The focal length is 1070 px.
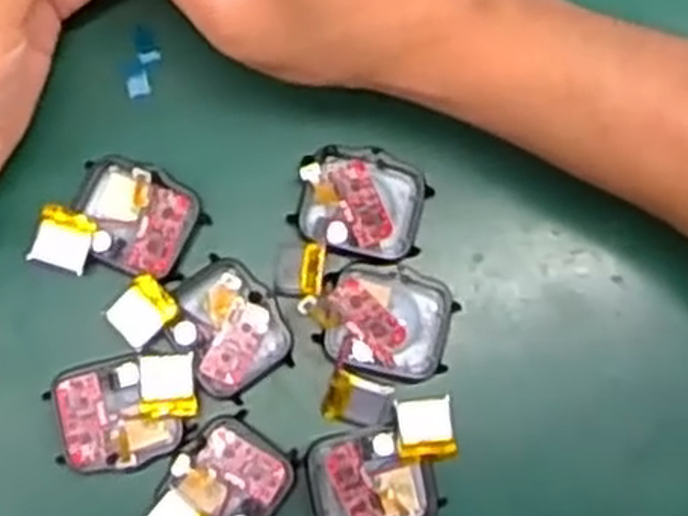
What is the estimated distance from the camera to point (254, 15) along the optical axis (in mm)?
330

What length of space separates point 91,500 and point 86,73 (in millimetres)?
155

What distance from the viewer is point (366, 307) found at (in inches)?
14.90

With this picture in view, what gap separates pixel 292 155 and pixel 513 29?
103mm

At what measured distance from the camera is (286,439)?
385mm

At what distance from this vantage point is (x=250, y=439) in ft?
1.23

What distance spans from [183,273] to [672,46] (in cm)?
18.6

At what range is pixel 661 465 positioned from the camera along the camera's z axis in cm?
39.3

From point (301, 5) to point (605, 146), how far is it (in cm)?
10.7

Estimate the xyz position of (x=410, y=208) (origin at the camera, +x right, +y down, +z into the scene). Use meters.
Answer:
(0.024, -0.018, 0.394)

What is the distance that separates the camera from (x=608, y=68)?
13.48 inches

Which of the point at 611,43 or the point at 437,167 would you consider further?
the point at 437,167

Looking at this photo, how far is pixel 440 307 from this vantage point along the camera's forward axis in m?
0.39

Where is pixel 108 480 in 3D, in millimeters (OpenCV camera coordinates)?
(-83, 78, 377)

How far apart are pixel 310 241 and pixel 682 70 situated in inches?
5.47

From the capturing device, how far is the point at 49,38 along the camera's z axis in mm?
379

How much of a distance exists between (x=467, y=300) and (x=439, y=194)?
41 millimetres

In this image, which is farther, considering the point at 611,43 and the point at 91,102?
the point at 91,102

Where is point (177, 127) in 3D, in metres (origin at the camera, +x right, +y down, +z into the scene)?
(-0.063, -0.049, 0.403)

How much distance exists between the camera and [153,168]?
0.39 m
